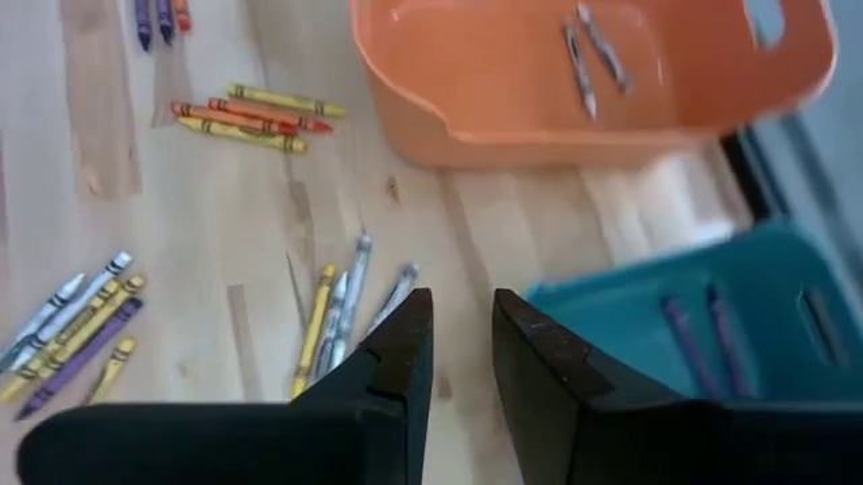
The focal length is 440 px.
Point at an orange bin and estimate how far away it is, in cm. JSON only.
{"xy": [478, 94], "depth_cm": 34.9}
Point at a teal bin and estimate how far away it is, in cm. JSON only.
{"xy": [774, 352], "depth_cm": 29.7}
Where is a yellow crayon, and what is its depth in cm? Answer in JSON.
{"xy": [240, 92], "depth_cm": 32.7}
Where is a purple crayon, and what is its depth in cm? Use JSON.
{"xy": [61, 377], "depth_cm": 26.9}
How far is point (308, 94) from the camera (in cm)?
33.8
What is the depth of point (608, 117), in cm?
35.5
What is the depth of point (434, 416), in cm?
29.1
